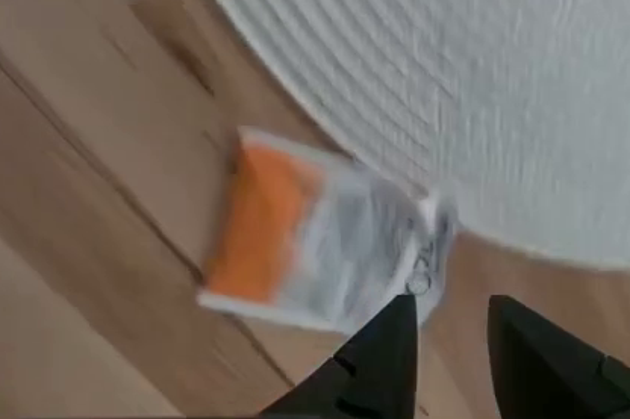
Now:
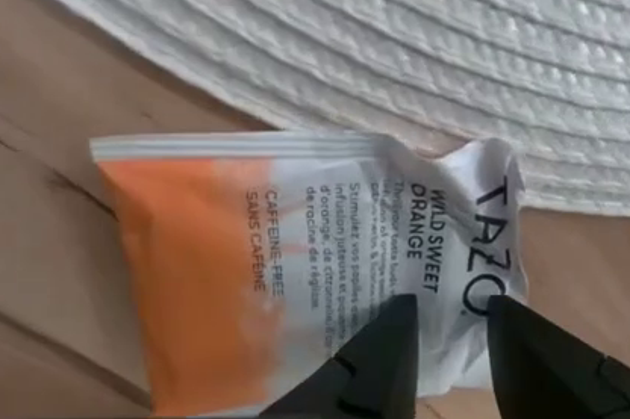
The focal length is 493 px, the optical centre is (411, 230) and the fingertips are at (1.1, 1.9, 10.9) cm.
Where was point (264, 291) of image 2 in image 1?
[295, 236]
